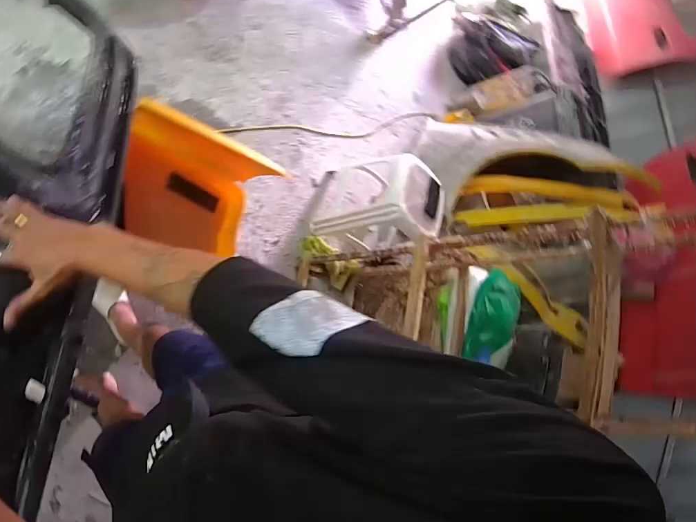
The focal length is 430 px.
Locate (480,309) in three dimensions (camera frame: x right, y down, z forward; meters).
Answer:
(0.480, 0.172, 1.468)

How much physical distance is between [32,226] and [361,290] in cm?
160.9

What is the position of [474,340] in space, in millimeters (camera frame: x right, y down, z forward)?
(462, 280, 1464)

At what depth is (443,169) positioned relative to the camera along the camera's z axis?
2.018m

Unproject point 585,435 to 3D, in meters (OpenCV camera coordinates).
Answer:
(0.131, 0.090, 0.187)

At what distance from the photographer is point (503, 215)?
2000 millimetres

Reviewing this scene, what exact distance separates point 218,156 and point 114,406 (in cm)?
66.4

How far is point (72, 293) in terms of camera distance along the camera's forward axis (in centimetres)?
46.0

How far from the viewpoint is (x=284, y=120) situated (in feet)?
5.695

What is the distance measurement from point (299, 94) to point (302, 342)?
1.786 meters

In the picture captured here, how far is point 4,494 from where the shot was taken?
0.362 metres

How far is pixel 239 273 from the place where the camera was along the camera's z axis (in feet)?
1.175

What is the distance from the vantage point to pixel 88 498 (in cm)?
112.1

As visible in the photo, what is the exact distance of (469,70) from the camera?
277.5 centimetres

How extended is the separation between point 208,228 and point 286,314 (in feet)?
2.559

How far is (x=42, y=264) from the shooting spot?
1.236ft

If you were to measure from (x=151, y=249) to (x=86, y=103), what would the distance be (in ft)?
0.984
